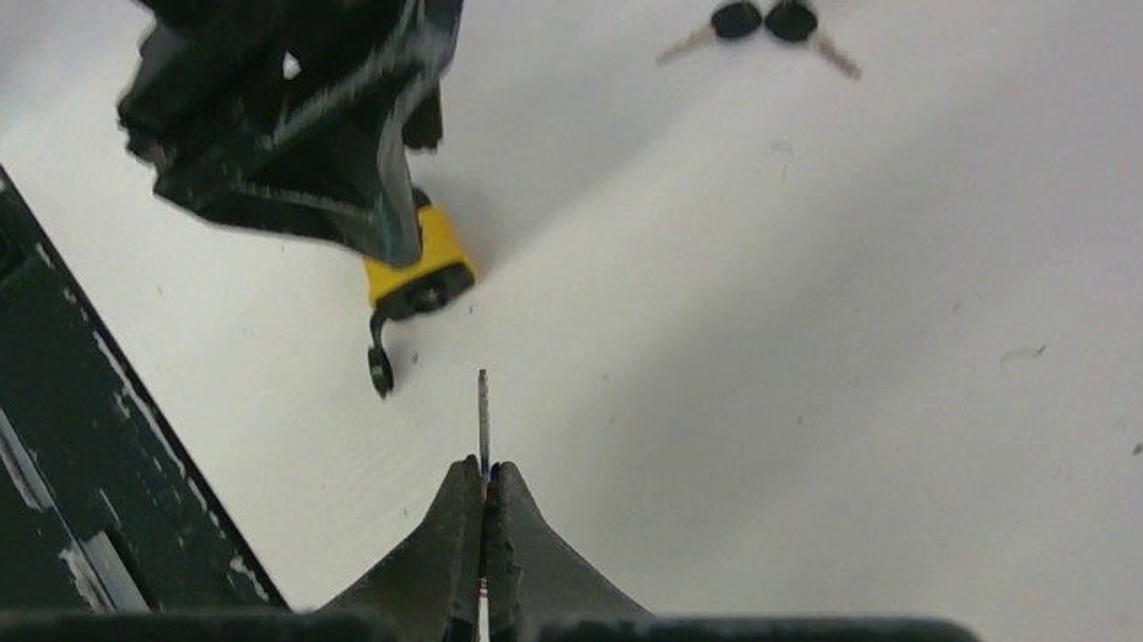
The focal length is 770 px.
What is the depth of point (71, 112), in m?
0.434
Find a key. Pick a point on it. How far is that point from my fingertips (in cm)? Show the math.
Where the fingertips would meet: at (485, 476), depth: about 15.0 cm
Key: at (733, 23), depth: about 37.4 cm
Forward = object depth - fingertip depth = 37.4 - 15.0 = 22.4 cm
Right of the fingertips: about 12.0 cm
Down from the fingertips: about -19.7 cm
Straight-line distance = sqrt(forward^2 + right^2 + down^2) = sqrt(22.4^2 + 12.0^2 + (-19.7)^2) = 32.2 cm
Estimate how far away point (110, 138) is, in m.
0.424
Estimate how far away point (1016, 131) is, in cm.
33.9
